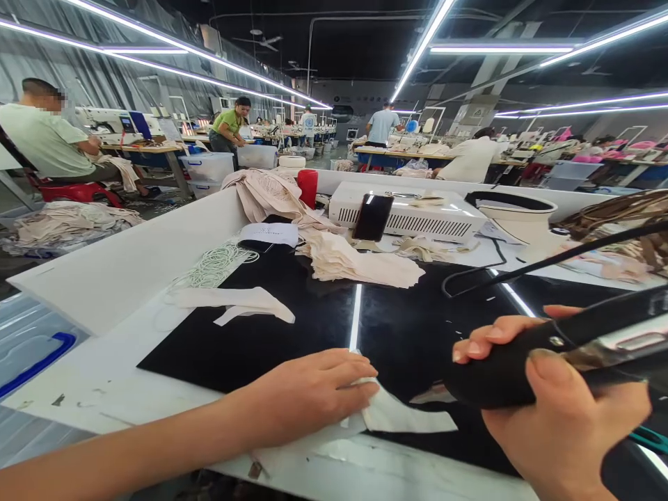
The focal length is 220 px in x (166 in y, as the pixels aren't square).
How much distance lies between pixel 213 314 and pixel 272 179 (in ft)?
1.47

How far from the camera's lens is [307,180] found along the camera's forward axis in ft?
2.15

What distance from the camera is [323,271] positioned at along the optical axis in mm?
403

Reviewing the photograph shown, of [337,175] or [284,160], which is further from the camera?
[337,175]

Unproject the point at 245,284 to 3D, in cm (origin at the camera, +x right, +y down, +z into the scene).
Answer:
(-25.8, 13.1, 59.6)

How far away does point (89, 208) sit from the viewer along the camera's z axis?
106.0 centimetres

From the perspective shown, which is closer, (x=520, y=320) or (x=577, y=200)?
(x=520, y=320)

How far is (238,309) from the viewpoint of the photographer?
12.75 inches

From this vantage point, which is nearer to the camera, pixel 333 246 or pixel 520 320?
pixel 520 320

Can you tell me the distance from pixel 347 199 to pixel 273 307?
441 mm

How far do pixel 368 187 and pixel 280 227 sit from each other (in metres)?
0.37

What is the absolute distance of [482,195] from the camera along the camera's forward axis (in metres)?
0.72

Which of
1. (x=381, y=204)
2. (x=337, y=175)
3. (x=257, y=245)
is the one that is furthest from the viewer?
(x=337, y=175)

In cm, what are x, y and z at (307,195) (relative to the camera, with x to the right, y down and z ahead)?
(-8.8, -23.5, 67.9)

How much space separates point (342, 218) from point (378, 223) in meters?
0.10

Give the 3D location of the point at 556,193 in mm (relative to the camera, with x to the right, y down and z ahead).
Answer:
(671, -232, 750)

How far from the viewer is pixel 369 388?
0.23 meters

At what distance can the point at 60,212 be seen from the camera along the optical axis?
3.184ft

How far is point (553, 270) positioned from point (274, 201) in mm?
714

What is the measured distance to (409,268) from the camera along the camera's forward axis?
472mm

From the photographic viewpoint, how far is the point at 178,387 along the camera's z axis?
0.23 meters

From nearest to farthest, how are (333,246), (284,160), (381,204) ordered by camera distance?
(333,246)
(381,204)
(284,160)

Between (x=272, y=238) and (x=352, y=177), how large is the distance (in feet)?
1.53
